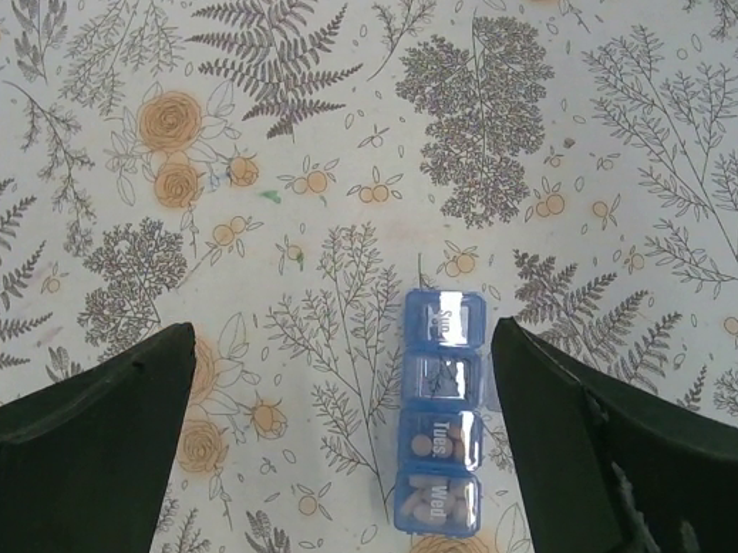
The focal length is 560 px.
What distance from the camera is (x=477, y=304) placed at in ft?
0.905

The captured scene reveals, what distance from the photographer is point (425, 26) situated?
13.08 inches

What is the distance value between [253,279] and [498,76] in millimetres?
183

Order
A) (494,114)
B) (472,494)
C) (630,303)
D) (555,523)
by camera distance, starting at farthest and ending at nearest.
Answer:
(494,114)
(630,303)
(472,494)
(555,523)

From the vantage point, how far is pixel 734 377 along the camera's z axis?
0.287 metres

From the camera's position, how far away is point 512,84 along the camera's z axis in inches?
12.70

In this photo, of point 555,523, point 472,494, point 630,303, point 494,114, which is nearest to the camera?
point 555,523

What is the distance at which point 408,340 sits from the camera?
276 mm

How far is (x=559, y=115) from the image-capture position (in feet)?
1.043

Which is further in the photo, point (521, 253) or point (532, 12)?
point (532, 12)

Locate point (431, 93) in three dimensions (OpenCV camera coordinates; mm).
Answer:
(36, -107, 324)

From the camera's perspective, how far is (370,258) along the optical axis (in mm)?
306

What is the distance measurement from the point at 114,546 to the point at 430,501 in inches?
7.31

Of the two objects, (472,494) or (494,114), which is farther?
(494,114)

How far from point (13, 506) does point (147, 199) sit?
27.3cm

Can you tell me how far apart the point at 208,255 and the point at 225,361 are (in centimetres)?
6.0

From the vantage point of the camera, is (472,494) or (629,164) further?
(629,164)

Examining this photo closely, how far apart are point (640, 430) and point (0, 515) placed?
0.085 metres

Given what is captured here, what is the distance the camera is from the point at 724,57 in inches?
12.61

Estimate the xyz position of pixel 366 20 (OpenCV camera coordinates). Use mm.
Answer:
(-2, -155, 335)

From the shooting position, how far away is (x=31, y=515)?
7.4 centimetres

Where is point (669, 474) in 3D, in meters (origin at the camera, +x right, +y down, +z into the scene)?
(0.037, 0.025, 0.071)

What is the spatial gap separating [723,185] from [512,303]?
0.435ft
